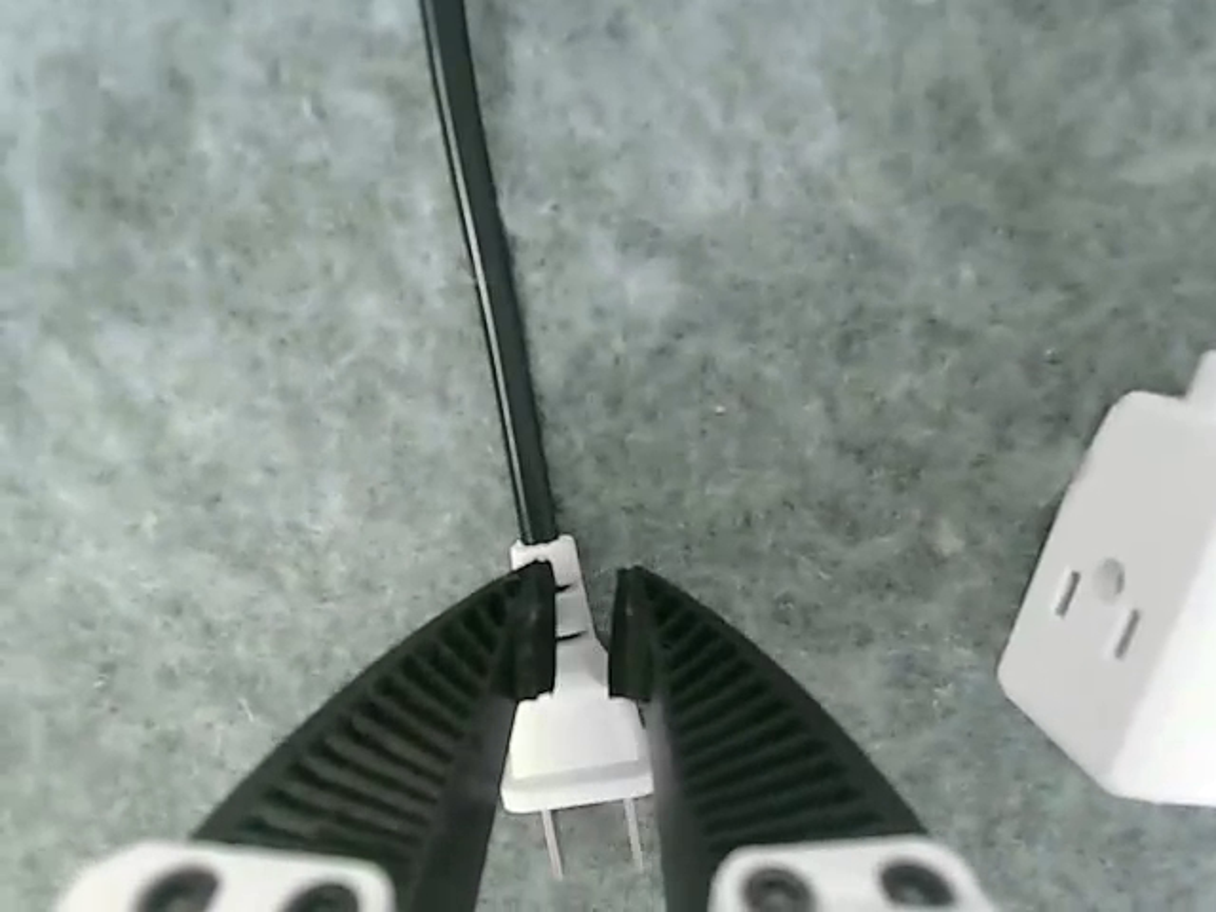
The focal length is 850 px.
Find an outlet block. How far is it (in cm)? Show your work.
Position in the image: (1120, 608)
Edge pixels: (1106, 417), (1106, 789)
Size in pixels = 789 - 417 = 372 px
Real size ≈ 5.0 cm
Distance from the camera = focal length * real size / size in pixels = 850 * 5.0 / 372 = 11.4 cm
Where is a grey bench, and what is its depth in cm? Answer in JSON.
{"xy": [855, 287], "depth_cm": 11.9}
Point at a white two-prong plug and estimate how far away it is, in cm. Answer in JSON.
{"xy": [567, 743], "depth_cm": 12.7}
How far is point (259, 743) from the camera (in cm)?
13.5
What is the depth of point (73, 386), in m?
0.119
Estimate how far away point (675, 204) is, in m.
0.115
